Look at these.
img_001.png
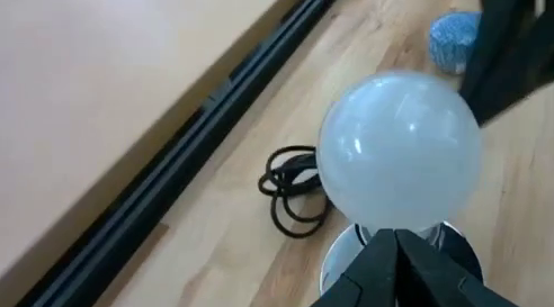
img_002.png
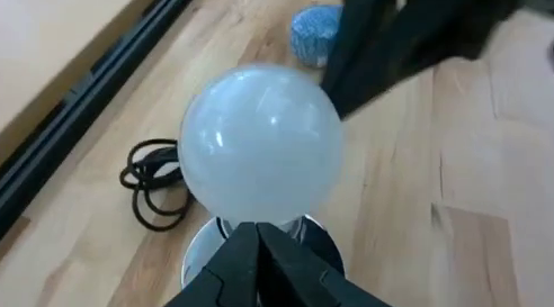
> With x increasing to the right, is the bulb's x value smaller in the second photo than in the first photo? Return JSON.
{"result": "yes"}
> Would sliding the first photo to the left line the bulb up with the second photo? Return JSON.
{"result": "yes"}
